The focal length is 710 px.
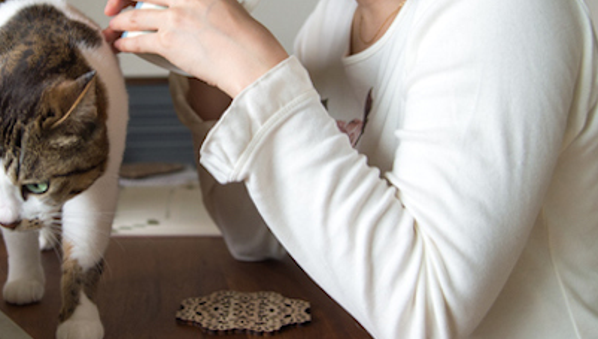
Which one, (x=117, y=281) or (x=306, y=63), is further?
(x=306, y=63)

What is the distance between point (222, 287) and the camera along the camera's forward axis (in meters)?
0.89

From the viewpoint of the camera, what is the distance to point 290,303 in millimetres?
801

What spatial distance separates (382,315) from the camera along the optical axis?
64 centimetres

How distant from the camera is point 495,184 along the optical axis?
63 cm

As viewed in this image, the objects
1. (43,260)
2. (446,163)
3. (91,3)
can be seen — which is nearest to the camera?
(446,163)

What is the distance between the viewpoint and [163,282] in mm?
895

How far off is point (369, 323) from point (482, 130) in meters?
0.20

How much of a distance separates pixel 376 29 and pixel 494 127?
32 centimetres

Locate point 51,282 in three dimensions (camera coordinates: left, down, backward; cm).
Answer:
(31, 15, -87)

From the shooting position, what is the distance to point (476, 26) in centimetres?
65

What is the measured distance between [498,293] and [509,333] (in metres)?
0.08

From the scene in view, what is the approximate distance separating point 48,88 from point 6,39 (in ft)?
0.50

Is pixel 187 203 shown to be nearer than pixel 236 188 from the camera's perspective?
No

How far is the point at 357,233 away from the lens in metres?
0.62

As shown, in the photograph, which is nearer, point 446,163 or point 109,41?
point 446,163

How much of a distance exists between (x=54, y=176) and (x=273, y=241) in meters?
0.38

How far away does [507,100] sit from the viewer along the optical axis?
64cm

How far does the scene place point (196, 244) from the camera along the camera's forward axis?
3.66ft

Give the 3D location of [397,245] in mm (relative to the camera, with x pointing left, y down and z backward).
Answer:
(-82, 65, -631)

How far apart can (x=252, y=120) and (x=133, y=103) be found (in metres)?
1.16

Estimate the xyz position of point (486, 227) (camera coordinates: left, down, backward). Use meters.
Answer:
(-0.16, 0.05, -0.64)

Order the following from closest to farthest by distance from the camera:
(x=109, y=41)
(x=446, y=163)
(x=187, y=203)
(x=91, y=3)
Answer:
(x=446, y=163) → (x=109, y=41) → (x=187, y=203) → (x=91, y=3)
